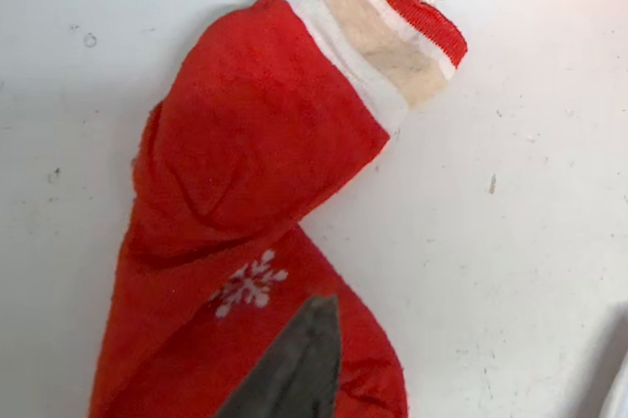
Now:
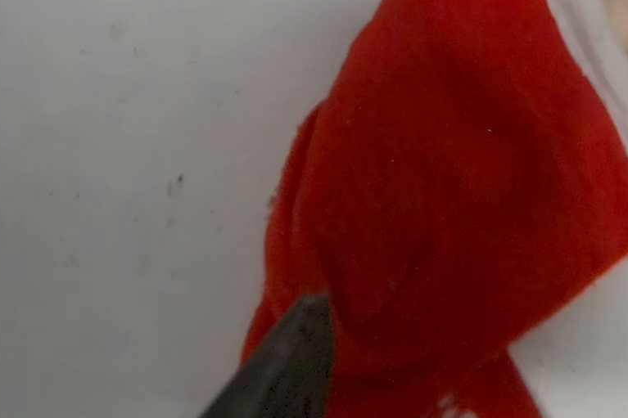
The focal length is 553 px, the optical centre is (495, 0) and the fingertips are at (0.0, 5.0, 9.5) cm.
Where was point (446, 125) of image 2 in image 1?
[249, 99]
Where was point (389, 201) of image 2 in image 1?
[215, 146]
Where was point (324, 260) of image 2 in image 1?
[175, 179]
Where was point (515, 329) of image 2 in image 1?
[303, 210]
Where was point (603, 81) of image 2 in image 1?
[346, 66]
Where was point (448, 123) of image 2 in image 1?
[250, 98]
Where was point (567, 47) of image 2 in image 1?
[321, 51]
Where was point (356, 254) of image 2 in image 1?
[197, 177]
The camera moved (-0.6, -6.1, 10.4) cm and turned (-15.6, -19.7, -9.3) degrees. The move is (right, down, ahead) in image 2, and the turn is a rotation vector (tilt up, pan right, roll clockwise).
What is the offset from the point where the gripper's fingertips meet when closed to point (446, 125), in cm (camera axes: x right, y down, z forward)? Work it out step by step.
Same point in image 1: (249, 99)
Lens distortion: small
Corrected for the turn = (249, 99) rotated by (15.6, 19.7, 9.3) degrees = (455, -78)
Parallax in y = -78 - 125 = -203 px
Pixels from centre = -78 - 0 = -78 px
Depth = (focal length * move down - pixels from centre * move ahead) / parallax = (553 * (-6.1) - (-78) * 10.4) / (-203) = (-3373.3 - (-811.2)) / (-203) = -2562.1 / (-203) = 12.6 cm
Right of the camera = (x - centre x) * depth / focal length = (446 - 495) * 12.6 / 553 = -1.1 cm
Down from the camera = (y - centre y) * depth / focal length = (125 - 0) * 12.6 / 553 = 2.8 cm
Offset = (right, down, depth) - fingertips = (-1.1, 2.8, 12.6) - (0.0, 5.0, 9.5) = (-1.1, -2.2, 3.1) cm
Would closing now pinch that exact spot? no
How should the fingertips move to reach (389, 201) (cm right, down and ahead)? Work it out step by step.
Same point in image 1: (215, 146)
Lens distortion: small
Corrected for the turn = (215, 146) rotated by (15.6, 19.7, 9.3) degrees = (424, -42)
Parallax in y = -42 - 201 = -243 px
Pixels from centre = -42 - 0 = -42 px
Depth = (focal length * move down - pixels from centre * move ahead) / parallax = (553 * (-6.1) - (-42) * 10.4) / (-243) = (-3373.3 - (-436.8)) / (-243) = -2936.5 / (-243) = 12.1 cm
Right of the camera ~ -2.3 cm
Down from the camera ~ 4.1 cm
Offset = (right, down, depth) - fingertips = (-2.3, 4.1, 12.1) - (0.0, 5.0, 9.5) = (-2.3, -0.9, 2.6) cm
Would closing now pinch that exact spot? no
